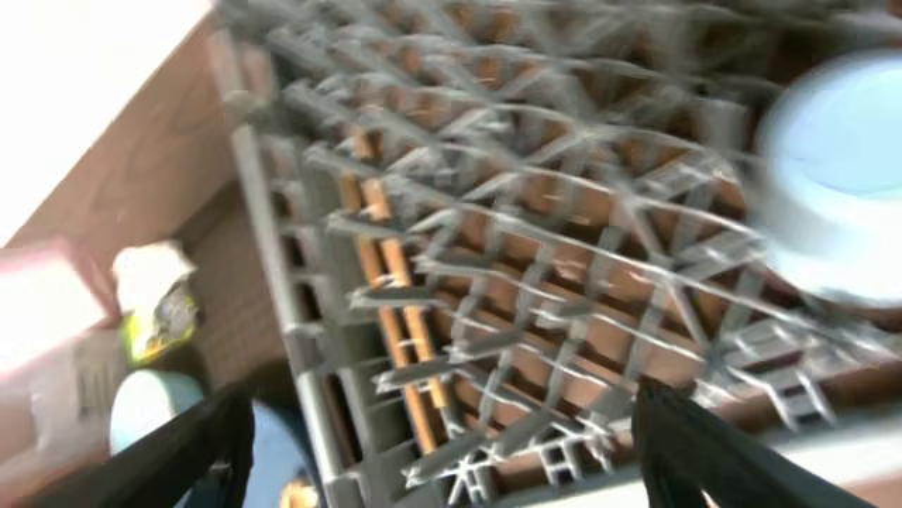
Operator: Robot, how far up or down in your own frame do you need to shift to line up with the light-blue cup at (846, 168)? Answer in a sentence.
Robot: The up/down offset of the light-blue cup at (846, 168) from the tool axis, in the gripper frame, is 3.7 cm up.
Operator: Does the end effector need a leftward or rightward shift to align with the light-blue cup at (846, 168)? Answer in a sentence.
Robot: Measured against the claw, the light-blue cup at (846, 168) lies right.
Operator: Would a 3 cm advance of the TCP along its approach vector fall short of the light-blue cup at (846, 168)?
Robot: Yes.
